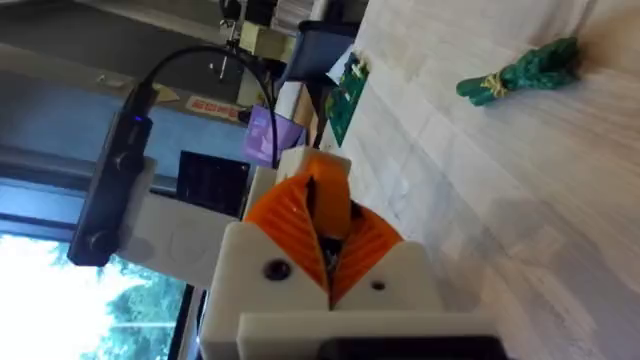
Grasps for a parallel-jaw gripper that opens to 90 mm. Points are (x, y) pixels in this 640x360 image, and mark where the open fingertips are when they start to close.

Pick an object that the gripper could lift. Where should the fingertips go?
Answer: [[500, 117], [507, 59]]

